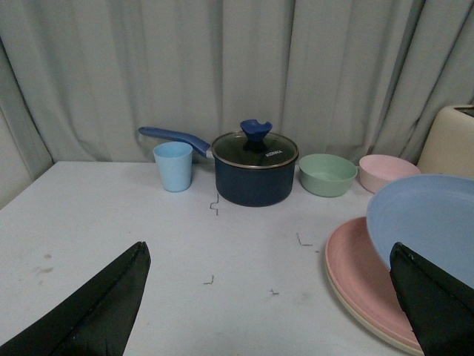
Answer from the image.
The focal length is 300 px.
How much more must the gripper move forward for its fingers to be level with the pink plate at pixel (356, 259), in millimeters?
240 mm or so.
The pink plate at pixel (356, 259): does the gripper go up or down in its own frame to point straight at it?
Go down.
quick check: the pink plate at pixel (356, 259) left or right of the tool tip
Right, that's it.
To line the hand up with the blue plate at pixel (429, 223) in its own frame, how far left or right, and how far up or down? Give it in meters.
It's 0.238 m right and 0.163 m down in the gripper's frame.
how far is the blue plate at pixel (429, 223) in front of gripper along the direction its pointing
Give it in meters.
0.219 m in the pointing direction.
